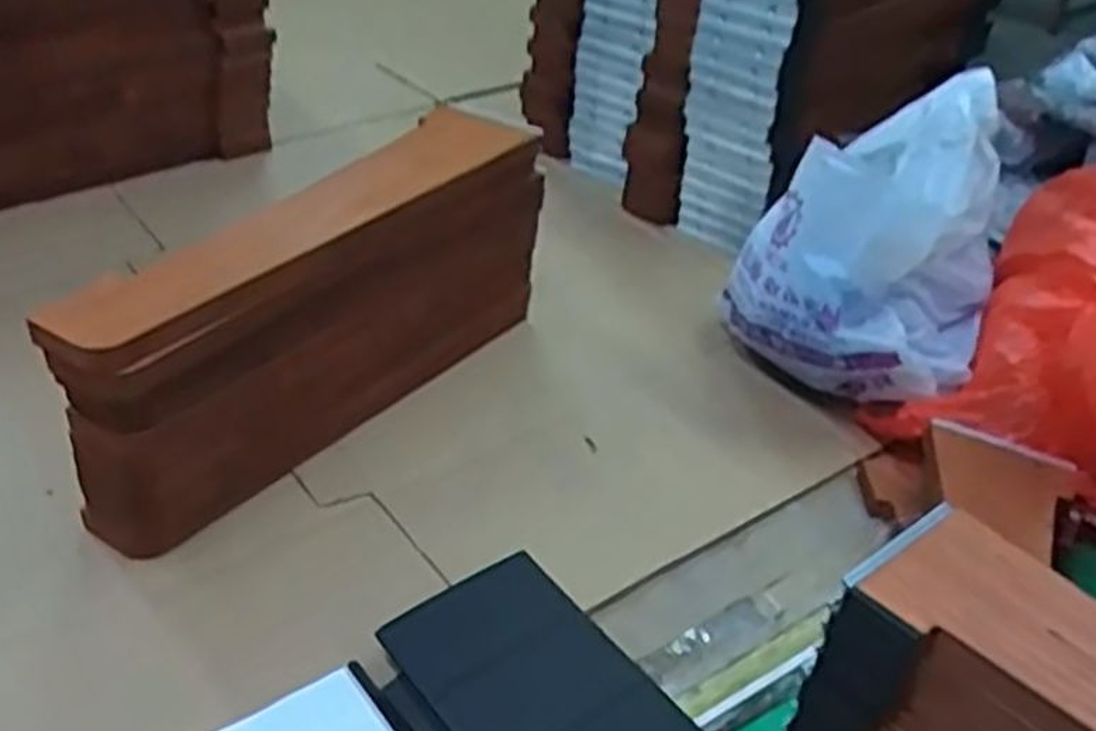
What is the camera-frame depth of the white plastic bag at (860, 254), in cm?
65.8
